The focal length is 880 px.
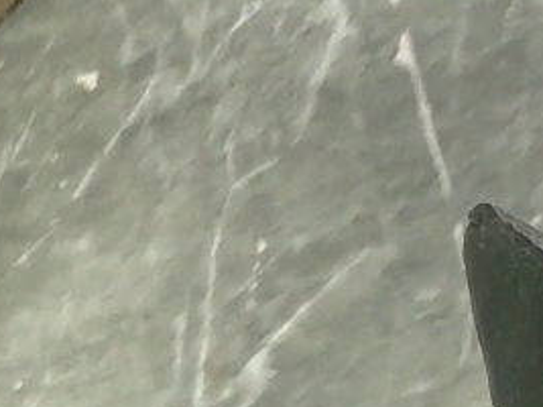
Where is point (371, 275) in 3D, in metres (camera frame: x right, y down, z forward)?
(0.050, 0.035, 0.449)

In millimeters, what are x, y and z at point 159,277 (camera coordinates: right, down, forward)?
(-57, 37, 450)

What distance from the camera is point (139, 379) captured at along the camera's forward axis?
1.426ft

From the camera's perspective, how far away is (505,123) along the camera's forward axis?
0.474 m

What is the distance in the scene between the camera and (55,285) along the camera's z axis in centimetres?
44.9

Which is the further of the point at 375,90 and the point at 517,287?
the point at 375,90

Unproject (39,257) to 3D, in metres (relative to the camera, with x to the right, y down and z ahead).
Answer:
(-0.120, 0.027, 0.454)

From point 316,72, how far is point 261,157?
5.9cm

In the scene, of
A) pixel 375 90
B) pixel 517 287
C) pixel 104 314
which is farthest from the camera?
pixel 375 90

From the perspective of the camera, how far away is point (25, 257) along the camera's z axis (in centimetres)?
45.4

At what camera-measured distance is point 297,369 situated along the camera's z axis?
43.5 centimetres

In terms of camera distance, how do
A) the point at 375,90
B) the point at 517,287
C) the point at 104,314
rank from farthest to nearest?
the point at 375,90
the point at 104,314
the point at 517,287

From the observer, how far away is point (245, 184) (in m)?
0.466

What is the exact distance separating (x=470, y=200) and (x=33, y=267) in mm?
228

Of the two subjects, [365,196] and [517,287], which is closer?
[517,287]

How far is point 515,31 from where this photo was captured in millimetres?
492

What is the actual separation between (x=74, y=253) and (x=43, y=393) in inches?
2.77

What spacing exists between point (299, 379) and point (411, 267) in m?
0.079

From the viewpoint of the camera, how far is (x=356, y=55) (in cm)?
48.9

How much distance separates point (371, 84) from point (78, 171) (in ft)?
0.545

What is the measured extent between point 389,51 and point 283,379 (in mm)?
188

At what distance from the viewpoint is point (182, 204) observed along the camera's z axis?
0.462 metres
